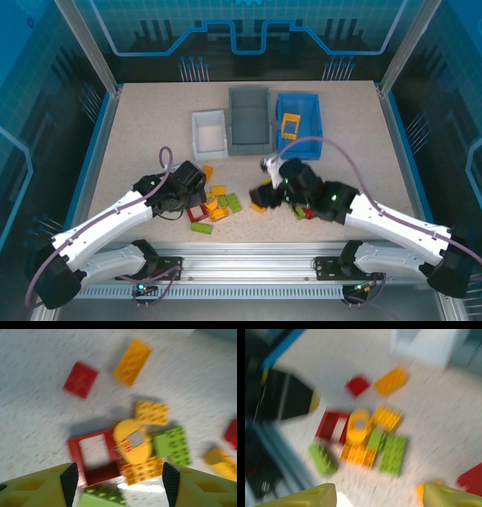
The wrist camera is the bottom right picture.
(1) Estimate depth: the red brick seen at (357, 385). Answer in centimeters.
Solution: Maybe 36.5 centimeters.
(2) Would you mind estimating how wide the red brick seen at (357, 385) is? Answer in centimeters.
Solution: 4.1 centimeters
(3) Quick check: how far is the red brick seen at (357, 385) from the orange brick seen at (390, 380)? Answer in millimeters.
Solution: Around 73 millimeters.
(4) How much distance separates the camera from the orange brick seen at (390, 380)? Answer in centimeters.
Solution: 33.6 centimeters from the camera.
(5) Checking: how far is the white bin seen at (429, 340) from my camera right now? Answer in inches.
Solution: It's 14.5 inches away.
